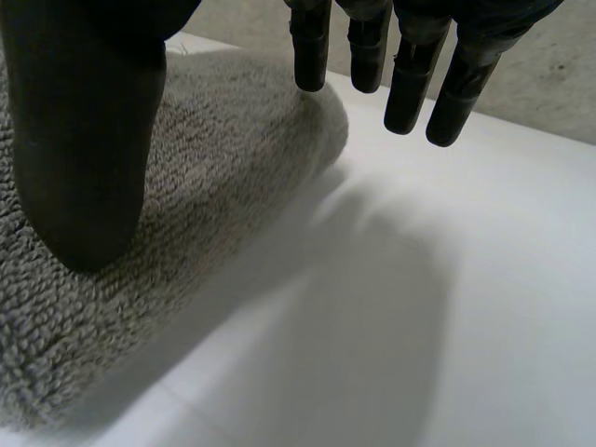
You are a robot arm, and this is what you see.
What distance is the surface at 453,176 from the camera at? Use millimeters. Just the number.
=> 366
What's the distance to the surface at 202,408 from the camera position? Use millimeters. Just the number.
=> 190
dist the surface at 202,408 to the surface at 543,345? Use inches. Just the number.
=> 8.2
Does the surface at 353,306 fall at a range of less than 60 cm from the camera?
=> Yes.
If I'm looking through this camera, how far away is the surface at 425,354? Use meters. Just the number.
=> 0.220
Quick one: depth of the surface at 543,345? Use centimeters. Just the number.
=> 22.8
